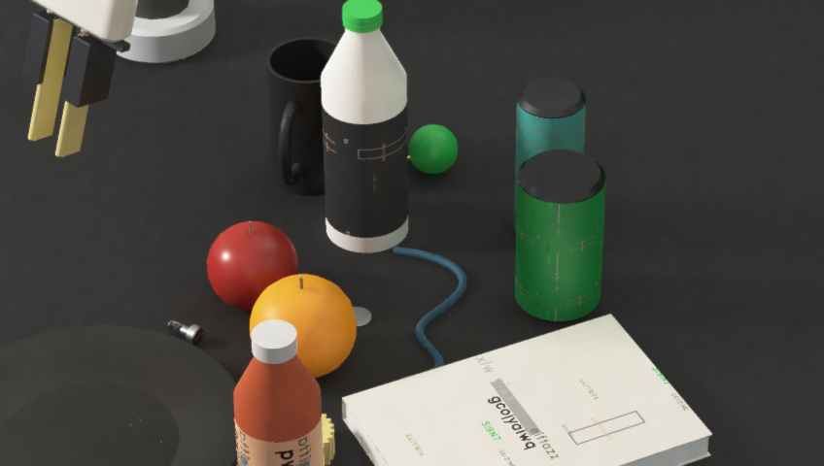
Query: Now find how far the bottle at pixel <277, 403> is from the can at pixel <559, 235>.
1. 1.0 feet 2. 1.9 feet 3. 6.2 feet 4. 3.4 feet
Result: 1
Query: Could you estimate how far the can at pixel <559, 235> is from the camera?
1. 11.8 feet 2. 6.3 feet
Result: 2
Query: Which is further off, the surface at <360, 207> or the bottle at pixel <277, 403>?
1. the surface at <360, 207> 2. the bottle at pixel <277, 403>
Result: 1
